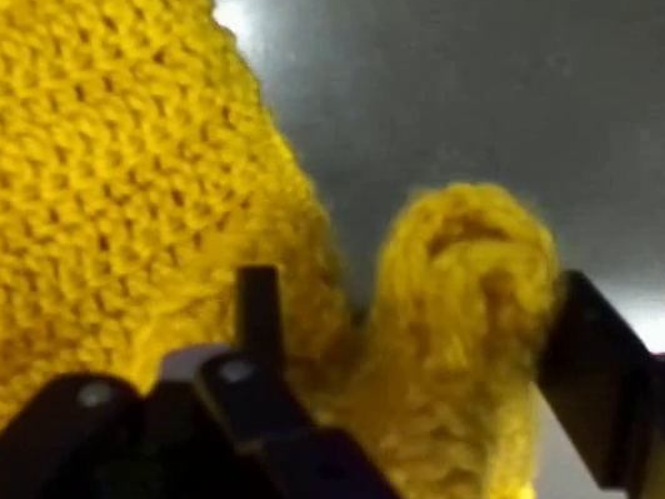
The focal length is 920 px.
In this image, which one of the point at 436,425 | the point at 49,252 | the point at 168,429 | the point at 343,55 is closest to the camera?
the point at 168,429

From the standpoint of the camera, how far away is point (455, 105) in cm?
25.9

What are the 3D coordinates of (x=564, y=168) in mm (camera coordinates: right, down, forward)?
(65, -23, 265)

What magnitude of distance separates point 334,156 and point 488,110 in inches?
1.82

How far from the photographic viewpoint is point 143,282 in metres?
0.203

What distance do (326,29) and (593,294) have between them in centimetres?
12.4

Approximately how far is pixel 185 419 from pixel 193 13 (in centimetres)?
12.5

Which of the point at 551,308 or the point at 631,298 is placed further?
the point at 631,298

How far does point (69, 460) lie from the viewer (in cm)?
10.2

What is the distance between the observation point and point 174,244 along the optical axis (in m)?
0.205

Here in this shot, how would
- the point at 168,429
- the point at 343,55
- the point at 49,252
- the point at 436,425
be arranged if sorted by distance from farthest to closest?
1. the point at 343,55
2. the point at 49,252
3. the point at 436,425
4. the point at 168,429

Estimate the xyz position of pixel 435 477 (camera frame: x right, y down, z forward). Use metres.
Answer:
(0.017, 0.039, 0.158)

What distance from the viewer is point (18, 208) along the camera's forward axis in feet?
0.647

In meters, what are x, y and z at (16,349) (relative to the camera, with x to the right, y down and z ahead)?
(-0.068, 0.022, 0.193)

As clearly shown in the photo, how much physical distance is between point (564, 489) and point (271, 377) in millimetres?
164

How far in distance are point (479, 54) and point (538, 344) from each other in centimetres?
12.1

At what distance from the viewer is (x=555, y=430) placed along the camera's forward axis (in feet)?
0.862

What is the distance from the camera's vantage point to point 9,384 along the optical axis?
0.627ft

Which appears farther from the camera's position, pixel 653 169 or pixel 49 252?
pixel 653 169

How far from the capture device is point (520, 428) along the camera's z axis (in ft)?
0.540

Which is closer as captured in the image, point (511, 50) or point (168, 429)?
point (168, 429)

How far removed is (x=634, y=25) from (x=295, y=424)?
0.203m

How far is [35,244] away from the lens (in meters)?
0.198
